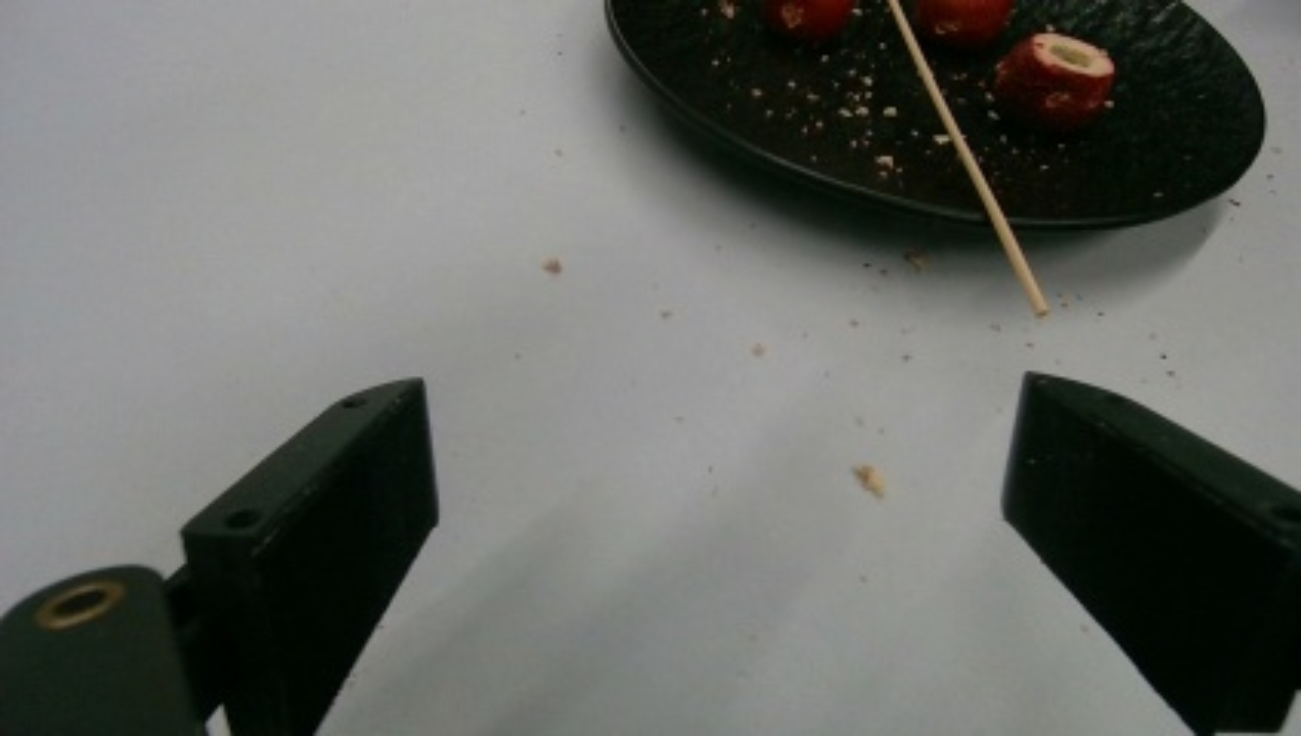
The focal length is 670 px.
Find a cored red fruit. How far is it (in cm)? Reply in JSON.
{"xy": [1053, 75], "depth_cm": 19.2}
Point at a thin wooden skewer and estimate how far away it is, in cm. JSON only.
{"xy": [986, 194], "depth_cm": 15.8}
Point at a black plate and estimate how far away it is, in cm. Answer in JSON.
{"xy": [820, 111], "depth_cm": 20.3}
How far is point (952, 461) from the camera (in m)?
0.146
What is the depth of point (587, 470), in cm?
13.9
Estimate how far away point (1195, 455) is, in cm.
7.0
